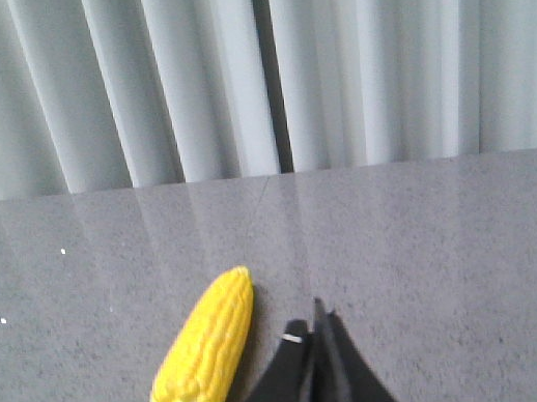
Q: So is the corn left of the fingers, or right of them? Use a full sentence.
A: Horizontally, the corn is offset from the gripper to the left.
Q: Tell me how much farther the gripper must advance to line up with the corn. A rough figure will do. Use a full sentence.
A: Projected onto the approach axis, the distance from the fingertips to the corn comes to 19 cm.
